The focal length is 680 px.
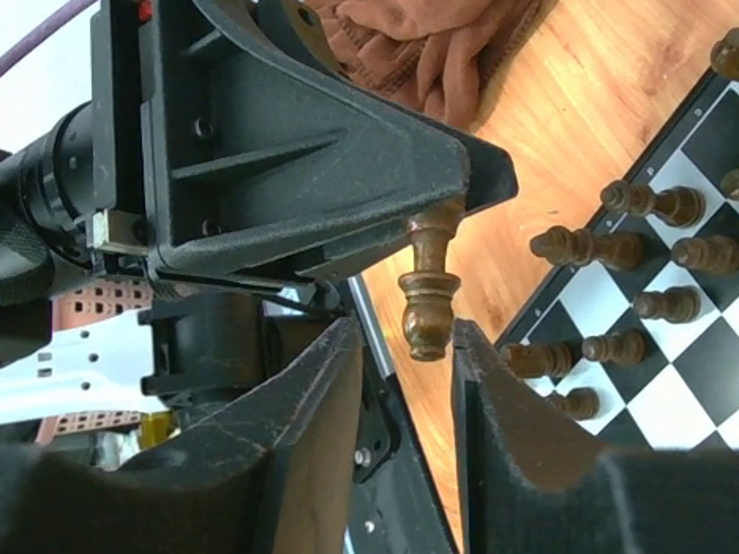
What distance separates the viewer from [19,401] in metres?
0.447

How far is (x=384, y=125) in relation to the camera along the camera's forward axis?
16.2 cm

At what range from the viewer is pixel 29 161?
234 millimetres

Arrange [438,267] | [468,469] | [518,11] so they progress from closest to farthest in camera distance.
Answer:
1. [468,469]
2. [438,267]
3. [518,11]

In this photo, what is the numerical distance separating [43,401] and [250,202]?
13.06 inches

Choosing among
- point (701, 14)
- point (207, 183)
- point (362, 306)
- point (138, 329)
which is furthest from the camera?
point (362, 306)

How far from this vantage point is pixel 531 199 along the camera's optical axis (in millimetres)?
374

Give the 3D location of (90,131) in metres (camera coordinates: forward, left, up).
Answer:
(0.212, 0.084, 0.044)

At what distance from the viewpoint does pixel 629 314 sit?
29.2 centimetres

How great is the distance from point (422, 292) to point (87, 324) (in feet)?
1.165

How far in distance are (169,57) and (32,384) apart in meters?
0.326

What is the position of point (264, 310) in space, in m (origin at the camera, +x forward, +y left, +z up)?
(0.517, 0.076, -0.024)

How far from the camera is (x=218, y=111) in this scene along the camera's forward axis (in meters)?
0.192

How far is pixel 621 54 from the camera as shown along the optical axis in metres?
0.319

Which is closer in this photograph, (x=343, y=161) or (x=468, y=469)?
(x=468, y=469)

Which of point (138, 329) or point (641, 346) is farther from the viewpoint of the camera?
point (138, 329)

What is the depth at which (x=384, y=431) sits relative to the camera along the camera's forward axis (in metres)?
0.487

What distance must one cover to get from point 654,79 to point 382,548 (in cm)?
36.5

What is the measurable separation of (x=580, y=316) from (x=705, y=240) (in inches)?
3.24

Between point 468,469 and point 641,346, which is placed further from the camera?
point 641,346

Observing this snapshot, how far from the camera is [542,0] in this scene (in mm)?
364

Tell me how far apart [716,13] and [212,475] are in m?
0.295

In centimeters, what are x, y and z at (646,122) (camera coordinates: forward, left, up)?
(30.5, -13.0, 7.3)
